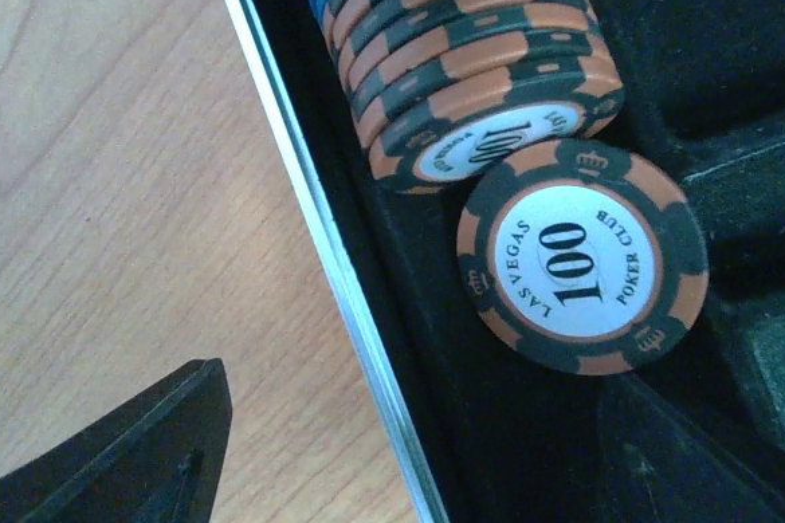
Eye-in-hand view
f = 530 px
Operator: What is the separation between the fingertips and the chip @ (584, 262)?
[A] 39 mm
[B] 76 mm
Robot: [A]
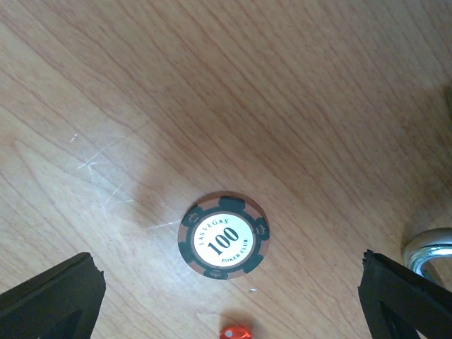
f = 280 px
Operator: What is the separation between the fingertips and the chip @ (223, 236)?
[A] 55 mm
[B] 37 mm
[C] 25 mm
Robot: [C]
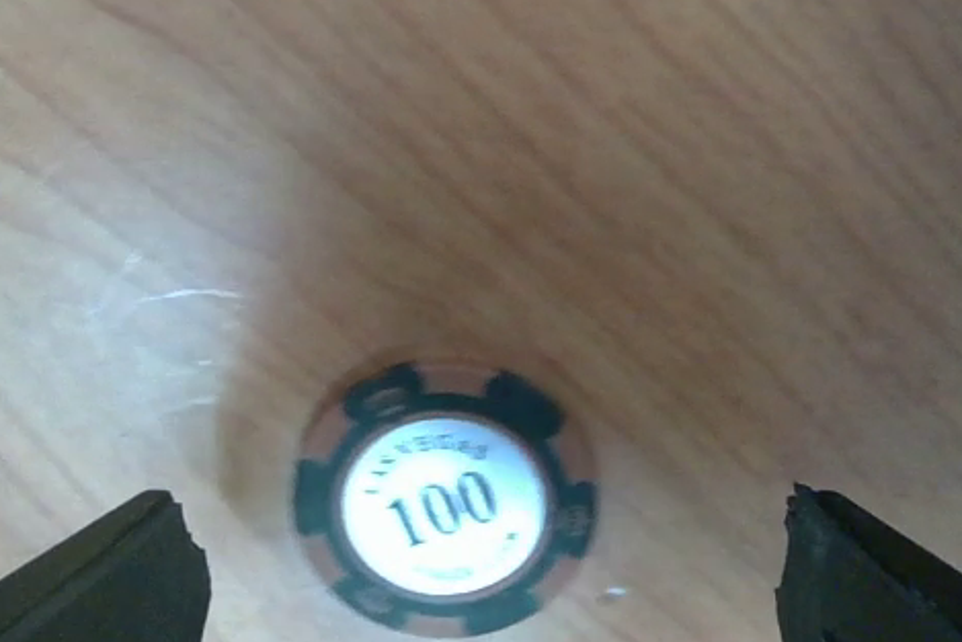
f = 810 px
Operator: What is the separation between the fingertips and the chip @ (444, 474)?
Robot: 11 mm
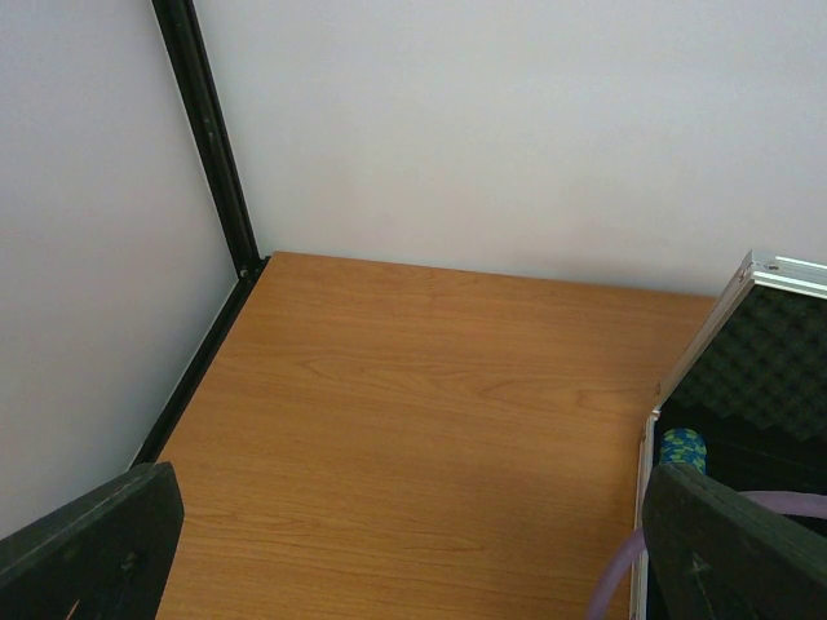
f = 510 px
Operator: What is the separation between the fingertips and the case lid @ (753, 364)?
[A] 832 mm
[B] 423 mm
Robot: [B]
